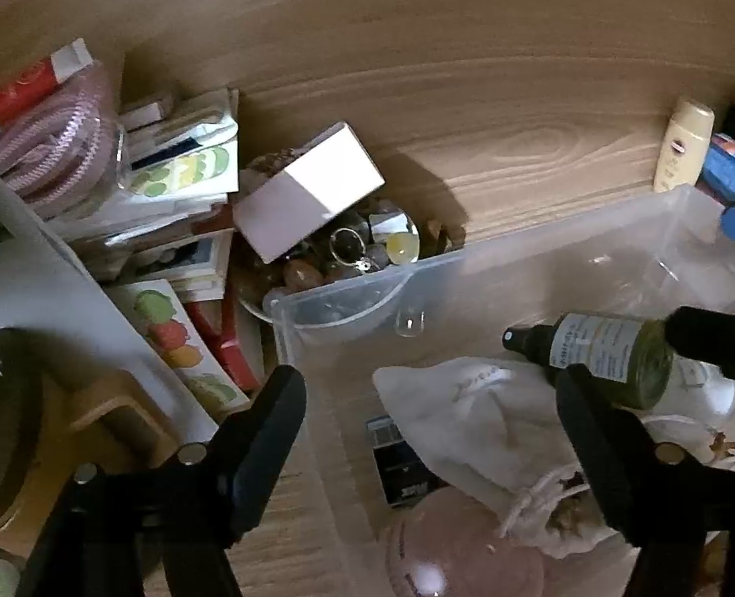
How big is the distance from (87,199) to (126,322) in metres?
0.05

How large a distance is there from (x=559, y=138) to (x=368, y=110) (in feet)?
0.50

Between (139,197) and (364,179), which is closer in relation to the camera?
(139,197)

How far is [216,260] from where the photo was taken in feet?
0.55

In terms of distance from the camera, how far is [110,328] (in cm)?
14.0

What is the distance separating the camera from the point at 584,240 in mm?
200

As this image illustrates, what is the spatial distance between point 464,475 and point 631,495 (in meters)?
0.08

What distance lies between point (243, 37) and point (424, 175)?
6.00 inches

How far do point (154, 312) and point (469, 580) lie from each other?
0.15 meters

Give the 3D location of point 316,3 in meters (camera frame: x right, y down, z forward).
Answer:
(-0.034, -0.157, 0.180)

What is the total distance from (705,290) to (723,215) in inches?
4.00

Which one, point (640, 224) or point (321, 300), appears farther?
point (640, 224)

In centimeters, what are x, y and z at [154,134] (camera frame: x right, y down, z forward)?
(-9.8, -6.9, 15.6)

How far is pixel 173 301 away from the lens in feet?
0.51

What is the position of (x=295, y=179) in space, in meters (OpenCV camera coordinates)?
(-0.034, -0.054, 0.182)

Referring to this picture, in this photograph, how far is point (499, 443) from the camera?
13.5 cm

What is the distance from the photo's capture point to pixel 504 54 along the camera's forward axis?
0.22 m

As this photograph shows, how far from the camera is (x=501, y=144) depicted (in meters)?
0.27

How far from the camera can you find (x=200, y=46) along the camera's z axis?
18.2cm

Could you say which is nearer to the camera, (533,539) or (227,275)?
(533,539)

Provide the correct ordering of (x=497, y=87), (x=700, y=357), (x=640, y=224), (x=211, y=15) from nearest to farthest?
1. (x=700, y=357)
2. (x=211, y=15)
3. (x=640, y=224)
4. (x=497, y=87)

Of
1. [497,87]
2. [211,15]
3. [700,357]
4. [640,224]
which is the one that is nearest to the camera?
[700,357]

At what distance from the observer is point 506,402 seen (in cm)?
15.0
